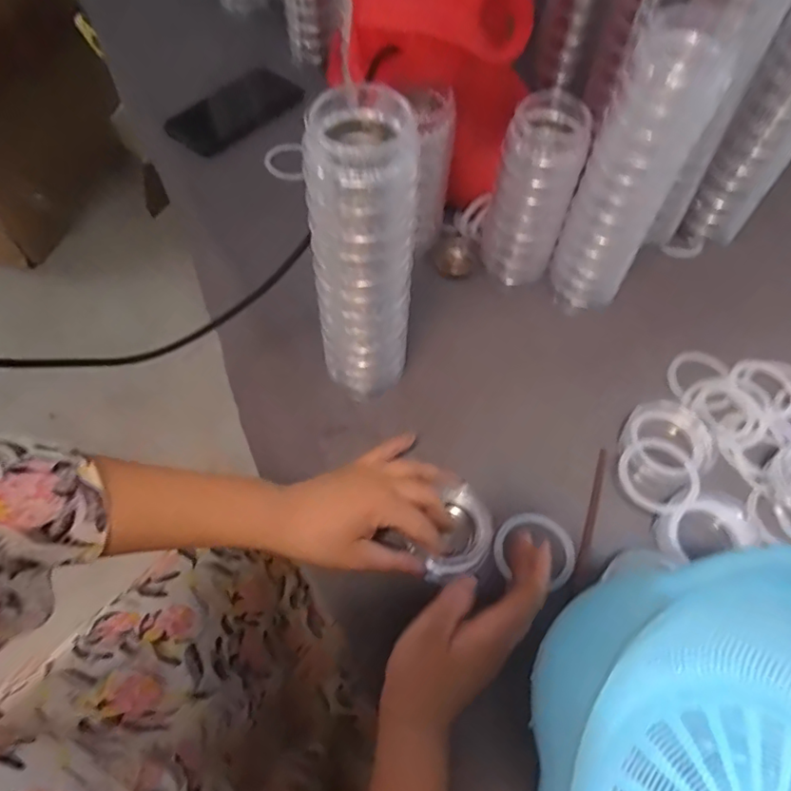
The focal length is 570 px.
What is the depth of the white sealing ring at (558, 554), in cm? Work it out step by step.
Edges: (492, 552), (575, 552)
True size ≈ 6.2 cm
Apparent size = 575 - 492 = 83 px
Depth = focal length × true size / apparent size = 570 × 6.2 / 83 = 42.6 cm
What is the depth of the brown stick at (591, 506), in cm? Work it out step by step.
Edges: (605, 449), (579, 575)
True size ≈ 10.1 cm
Apparent size = √((605 - 579)² + (575 - 449)²) = 129 px
Depth = focal length × true size / apparent size = 570 × 10.1 / 129 = 44.6 cm
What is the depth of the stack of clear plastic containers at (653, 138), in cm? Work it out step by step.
Edges: (713, 5), (557, 298)
True size ≈ 27.4 cm
Apparent size = √((713 - 557)² + (298 - 5)²) = 332 px
Depth = focal length × true size / apparent size = 570 × 27.4 / 332 = 47.0 cm
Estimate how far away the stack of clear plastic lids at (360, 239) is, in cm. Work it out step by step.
Edges: (362, 85), (362, 396)
True size ≈ 22.2 cm
Apparent size = 396 - 85 = 311 px
Depth = focal length × true size / apparent size = 570 × 22.2 / 311 = 40.7 cm
